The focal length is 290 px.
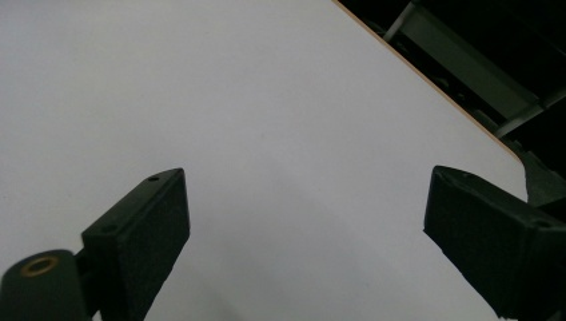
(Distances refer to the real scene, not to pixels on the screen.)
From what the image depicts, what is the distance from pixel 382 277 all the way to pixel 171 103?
0.187 metres

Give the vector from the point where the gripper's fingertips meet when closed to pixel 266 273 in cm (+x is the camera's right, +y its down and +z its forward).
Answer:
(-1.8, 5.9, 5.4)

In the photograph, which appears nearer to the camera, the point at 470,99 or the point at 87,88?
the point at 87,88

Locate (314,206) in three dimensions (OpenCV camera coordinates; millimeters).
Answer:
(22, 33, 204)

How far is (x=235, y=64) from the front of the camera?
0.246m

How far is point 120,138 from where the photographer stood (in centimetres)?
17.3

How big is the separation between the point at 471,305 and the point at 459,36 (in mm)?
1783

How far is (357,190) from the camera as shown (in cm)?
22.8

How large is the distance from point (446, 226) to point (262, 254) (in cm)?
11.1

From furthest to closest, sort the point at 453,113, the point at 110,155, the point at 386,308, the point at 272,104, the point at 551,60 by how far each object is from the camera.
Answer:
the point at 551,60 > the point at 453,113 > the point at 272,104 > the point at 386,308 > the point at 110,155

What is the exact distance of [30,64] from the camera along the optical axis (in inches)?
6.82

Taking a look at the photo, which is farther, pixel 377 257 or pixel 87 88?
pixel 377 257

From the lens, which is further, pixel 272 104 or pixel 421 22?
pixel 421 22

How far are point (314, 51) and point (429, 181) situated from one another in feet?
0.570

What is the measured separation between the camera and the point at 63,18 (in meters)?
0.200

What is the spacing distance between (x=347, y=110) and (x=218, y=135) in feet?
0.440

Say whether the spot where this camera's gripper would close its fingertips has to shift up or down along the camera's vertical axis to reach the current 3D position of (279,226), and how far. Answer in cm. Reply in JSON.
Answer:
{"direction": "down", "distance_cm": 3.6}

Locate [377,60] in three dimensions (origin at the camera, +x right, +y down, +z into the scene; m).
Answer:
(0.115, -0.121, 0.353)

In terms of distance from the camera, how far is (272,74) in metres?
0.260

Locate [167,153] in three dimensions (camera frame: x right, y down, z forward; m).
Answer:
(-0.071, -0.004, 0.180)

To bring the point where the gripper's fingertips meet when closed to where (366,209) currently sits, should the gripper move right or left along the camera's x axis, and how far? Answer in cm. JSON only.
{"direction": "right", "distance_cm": 5.5}

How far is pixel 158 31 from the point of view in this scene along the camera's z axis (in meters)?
0.230

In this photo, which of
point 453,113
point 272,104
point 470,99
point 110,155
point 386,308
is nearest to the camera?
point 110,155

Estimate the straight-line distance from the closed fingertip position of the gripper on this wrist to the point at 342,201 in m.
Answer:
0.112

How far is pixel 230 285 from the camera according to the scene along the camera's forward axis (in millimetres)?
155

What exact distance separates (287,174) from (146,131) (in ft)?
0.320

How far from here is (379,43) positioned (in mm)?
384
